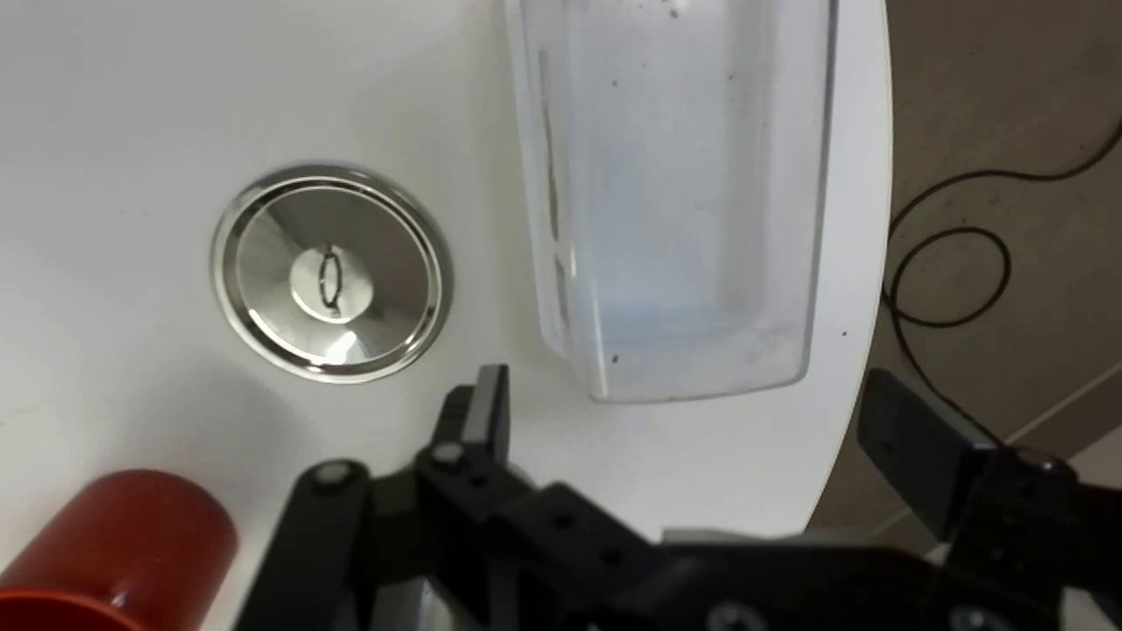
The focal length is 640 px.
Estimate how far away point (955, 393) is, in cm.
110.4
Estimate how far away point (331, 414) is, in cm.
30.3
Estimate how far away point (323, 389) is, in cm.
29.8
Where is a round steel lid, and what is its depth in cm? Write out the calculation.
Pixel: (329, 259)
Edges: (213, 274), (450, 274)
Size in the image = 450 − 213 = 237 px
Real size ≈ 9.9 cm
Distance from the camera = focal length × real size ÷ size in the image = 640 × 9.9 ÷ 237 = 26.7 cm
